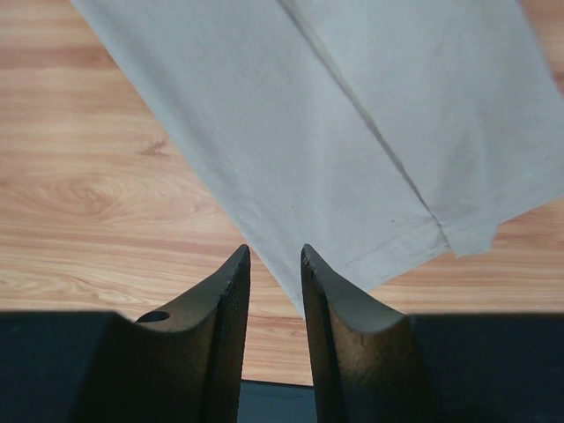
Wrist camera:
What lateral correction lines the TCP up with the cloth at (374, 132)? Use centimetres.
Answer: right by 6.7
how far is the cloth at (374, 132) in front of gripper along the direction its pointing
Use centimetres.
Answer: 10.9
